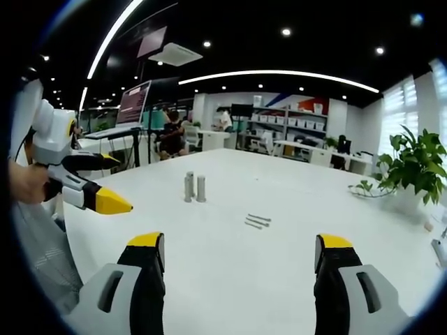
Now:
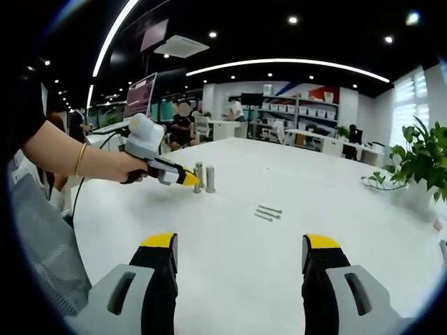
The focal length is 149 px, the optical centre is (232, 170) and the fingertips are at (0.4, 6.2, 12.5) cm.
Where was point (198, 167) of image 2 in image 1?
[189, 177]
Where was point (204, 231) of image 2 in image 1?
[195, 237]
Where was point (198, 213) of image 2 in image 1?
[188, 220]
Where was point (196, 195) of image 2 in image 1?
[187, 203]
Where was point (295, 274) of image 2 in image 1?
[288, 278]
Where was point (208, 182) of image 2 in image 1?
[199, 191]
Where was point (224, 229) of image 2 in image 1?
[215, 236]
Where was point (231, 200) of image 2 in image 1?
[221, 209]
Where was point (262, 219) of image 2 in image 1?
[252, 227]
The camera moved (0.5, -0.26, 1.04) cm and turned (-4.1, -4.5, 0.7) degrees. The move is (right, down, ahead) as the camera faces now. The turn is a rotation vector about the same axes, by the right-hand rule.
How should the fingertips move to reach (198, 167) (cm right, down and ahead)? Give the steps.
In image 1: (189, 177)
Lens distortion: small
Corrected for the turn = (189, 177) rotated by (4.1, 4.5, -0.7) degrees = (201, 167)
Disparity in x = 201 - 198 = 3 px, too small to triangulate
Depth by eye ≈ 36.7 cm
Right of the camera ≈ -8.7 cm
Down from the camera ≈ -0.7 cm
Offset = (right, down, depth) - fingertips = (-8.7, -0.7, 36.7) - (0.4, 6.2, 12.5) = (-9.1, -6.9, 24.2) cm
Would the fingertips close on that exact spot? no
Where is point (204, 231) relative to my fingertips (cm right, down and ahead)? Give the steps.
In image 1: (195, 237)
Lens distortion: small
Corrected for the turn = (195, 237) rotated by (4.1, 4.5, -0.7) degrees = (209, 224)
Disparity in y = 224 - 231 = -7 px, too small to triangulate
Depth by eye ≈ 23.4 cm
Right of the camera ≈ -4.8 cm
Down from the camera ≈ 10.3 cm
Offset = (right, down, depth) - fingertips = (-4.8, 10.3, 23.4) - (0.4, 6.2, 12.5) = (-5.2, 4.1, 10.9) cm
Would the fingertips close on that exact spot? no
